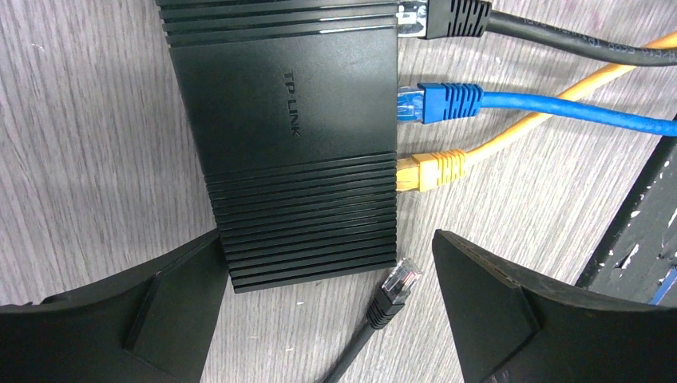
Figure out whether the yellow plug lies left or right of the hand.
right

